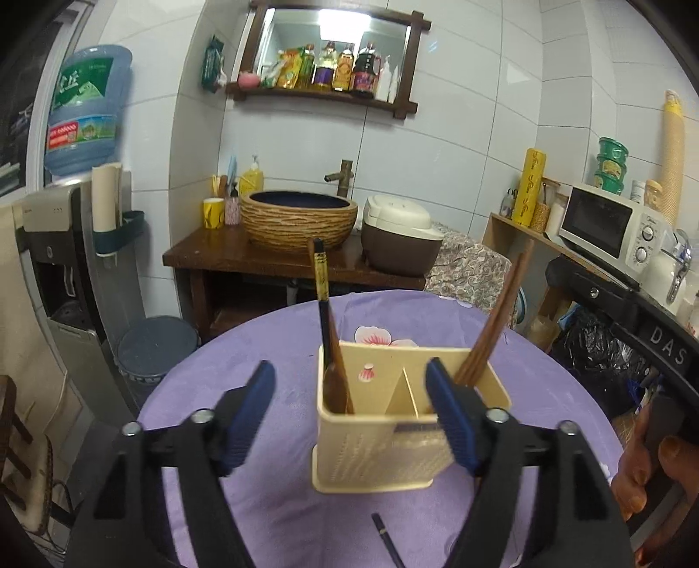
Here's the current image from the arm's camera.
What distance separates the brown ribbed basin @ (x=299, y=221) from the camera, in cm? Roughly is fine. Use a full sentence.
From the viewpoint of this photo, the brown ribbed basin @ (x=299, y=221) is 68 cm away.
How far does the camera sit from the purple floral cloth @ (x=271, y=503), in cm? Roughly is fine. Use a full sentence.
The camera sees the purple floral cloth @ (x=271, y=503) at a depth of 19 cm.
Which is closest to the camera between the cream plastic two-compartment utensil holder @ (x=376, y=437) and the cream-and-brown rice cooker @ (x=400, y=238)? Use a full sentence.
Comparing the cream plastic two-compartment utensil holder @ (x=376, y=437) with the cream-and-brown rice cooker @ (x=400, y=238), the nearer to the camera is the cream plastic two-compartment utensil holder.
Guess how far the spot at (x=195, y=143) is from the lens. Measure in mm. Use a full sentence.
The spot at (x=195, y=143) is at a depth of 688 mm.
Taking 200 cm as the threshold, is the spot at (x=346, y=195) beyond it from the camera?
no
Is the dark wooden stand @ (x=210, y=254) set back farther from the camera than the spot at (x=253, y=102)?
no
